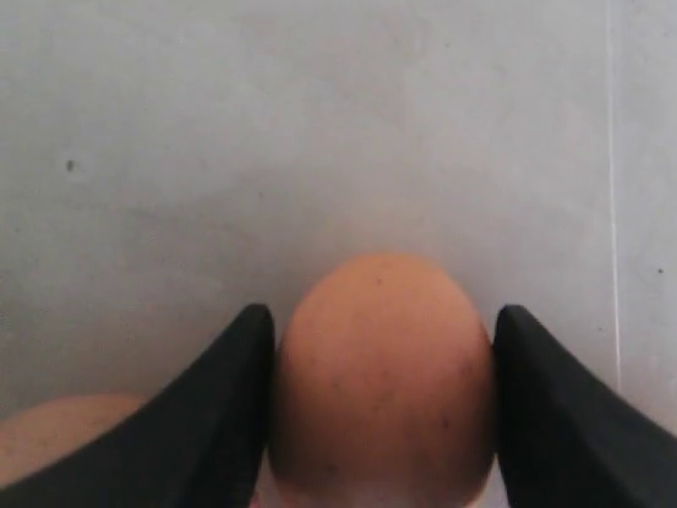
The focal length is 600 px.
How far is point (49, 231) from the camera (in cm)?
13.0
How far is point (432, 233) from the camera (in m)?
0.134
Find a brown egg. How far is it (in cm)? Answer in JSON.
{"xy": [385, 398], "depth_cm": 9.4}
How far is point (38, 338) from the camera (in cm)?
13.5
